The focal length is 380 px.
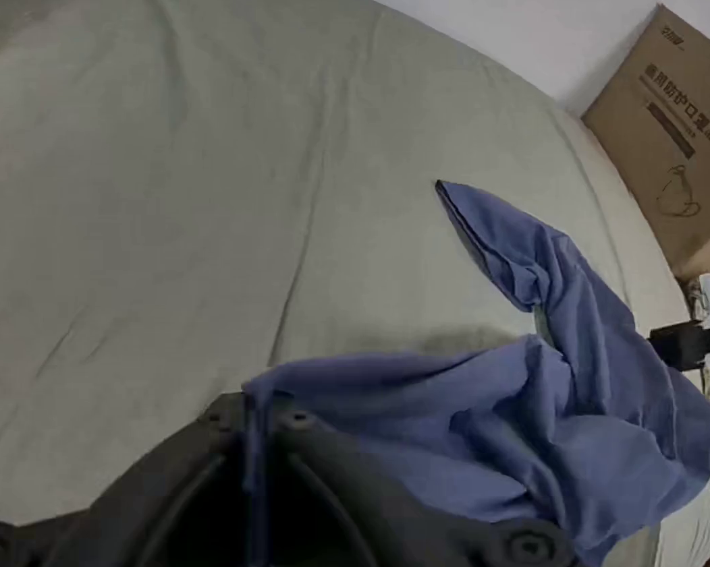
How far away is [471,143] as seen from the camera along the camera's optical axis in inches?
18.88

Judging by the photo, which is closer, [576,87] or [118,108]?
[118,108]

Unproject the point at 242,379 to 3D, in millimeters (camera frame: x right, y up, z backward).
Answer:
(-57, -52, -193)

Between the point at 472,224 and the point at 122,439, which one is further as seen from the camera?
the point at 472,224

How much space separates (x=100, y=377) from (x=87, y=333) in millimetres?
25

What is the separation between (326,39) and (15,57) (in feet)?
1.36

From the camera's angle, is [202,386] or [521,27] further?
[521,27]

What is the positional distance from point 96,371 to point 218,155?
18.4 centimetres

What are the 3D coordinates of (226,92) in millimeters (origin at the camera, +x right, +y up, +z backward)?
(-114, 180, -315)

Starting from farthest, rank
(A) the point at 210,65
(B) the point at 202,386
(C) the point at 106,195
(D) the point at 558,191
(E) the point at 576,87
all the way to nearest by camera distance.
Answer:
1. (E) the point at 576,87
2. (D) the point at 558,191
3. (A) the point at 210,65
4. (C) the point at 106,195
5. (B) the point at 202,386

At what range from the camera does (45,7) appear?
0.910 ft

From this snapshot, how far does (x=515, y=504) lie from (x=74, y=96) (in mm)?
459

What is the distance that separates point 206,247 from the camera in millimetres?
222

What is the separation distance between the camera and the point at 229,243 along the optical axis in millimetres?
232

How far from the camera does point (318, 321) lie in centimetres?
23.5

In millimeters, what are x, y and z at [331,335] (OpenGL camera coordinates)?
(-14, -32, -234)

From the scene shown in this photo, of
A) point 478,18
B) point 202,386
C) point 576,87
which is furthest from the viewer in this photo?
point 576,87

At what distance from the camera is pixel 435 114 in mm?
482

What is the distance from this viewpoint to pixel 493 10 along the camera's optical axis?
0.80 meters

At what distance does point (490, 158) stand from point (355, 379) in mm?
410

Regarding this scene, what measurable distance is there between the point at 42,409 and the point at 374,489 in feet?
0.52

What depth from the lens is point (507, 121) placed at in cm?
61.1

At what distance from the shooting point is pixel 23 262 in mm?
157
